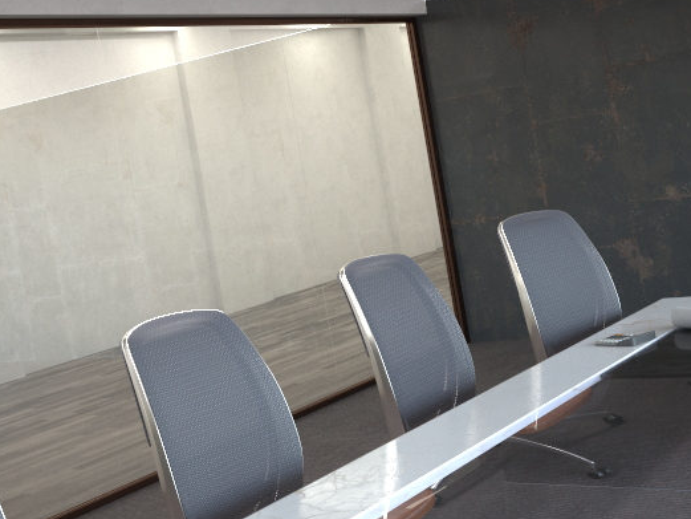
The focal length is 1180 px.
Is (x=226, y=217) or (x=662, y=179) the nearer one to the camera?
(x=226, y=217)

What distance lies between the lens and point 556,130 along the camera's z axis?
813 centimetres

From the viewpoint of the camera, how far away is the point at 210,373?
3075 mm

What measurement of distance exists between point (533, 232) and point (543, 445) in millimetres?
1818

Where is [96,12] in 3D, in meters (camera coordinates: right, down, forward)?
(-1.28, -1.27, 5.93)

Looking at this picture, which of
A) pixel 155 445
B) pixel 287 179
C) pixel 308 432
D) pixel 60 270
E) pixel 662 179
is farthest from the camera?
pixel 662 179

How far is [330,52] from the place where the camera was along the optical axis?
25.5 ft

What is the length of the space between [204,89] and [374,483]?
4336 mm

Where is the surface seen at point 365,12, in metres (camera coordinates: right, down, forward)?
(0.14, -1.68, 7.91)

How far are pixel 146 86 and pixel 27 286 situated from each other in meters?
1.37

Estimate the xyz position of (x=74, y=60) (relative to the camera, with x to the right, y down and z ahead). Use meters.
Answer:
(-1.40, -1.02, 5.96)

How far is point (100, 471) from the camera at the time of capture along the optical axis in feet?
19.4

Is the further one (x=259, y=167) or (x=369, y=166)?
(x=369, y=166)

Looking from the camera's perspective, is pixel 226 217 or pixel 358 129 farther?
pixel 358 129

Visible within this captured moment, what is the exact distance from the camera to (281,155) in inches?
286

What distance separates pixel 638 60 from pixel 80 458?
172 inches

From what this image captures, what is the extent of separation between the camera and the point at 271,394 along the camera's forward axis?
3.21 metres

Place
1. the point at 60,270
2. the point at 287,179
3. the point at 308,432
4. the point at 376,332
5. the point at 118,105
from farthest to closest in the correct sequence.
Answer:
1. the point at 287,179
2. the point at 308,432
3. the point at 118,105
4. the point at 60,270
5. the point at 376,332

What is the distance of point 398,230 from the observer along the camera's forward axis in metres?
8.23

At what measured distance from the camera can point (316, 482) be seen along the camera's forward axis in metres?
2.85

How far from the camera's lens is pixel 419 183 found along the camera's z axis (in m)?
8.50

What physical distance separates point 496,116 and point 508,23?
0.66 meters

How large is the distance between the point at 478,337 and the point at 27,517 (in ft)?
13.5
